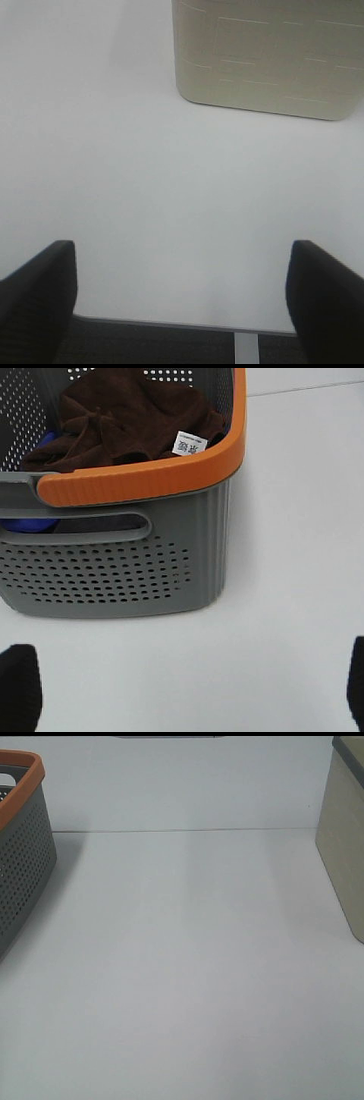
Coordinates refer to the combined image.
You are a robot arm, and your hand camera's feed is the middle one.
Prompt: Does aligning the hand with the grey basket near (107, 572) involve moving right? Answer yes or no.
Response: no

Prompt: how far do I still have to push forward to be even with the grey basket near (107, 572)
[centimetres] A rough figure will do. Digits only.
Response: 24

